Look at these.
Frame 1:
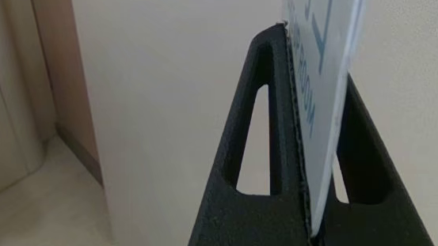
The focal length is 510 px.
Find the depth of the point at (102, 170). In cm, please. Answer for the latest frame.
83

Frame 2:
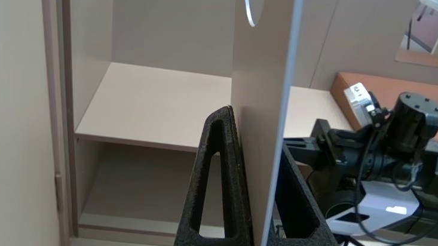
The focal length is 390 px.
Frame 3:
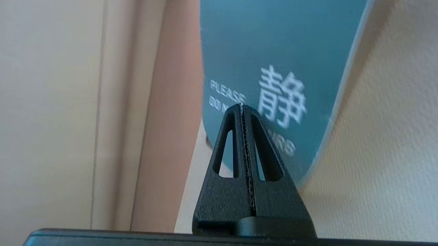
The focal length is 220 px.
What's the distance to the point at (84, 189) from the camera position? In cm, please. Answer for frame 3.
48

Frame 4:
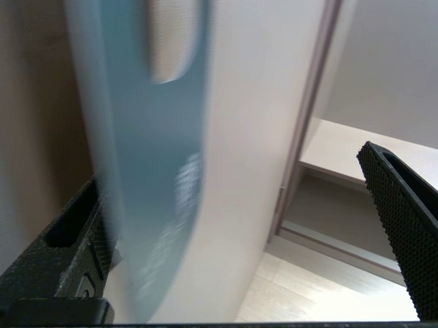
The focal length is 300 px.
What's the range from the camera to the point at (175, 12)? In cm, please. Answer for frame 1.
46

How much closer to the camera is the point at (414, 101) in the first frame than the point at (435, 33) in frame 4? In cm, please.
75

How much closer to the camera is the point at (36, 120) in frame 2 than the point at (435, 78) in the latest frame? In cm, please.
32

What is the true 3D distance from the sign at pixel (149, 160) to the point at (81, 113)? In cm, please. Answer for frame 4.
4

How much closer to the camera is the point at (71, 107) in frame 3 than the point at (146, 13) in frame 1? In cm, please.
10

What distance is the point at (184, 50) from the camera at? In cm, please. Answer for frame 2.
132

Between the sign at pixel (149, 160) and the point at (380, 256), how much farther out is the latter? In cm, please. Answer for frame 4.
107

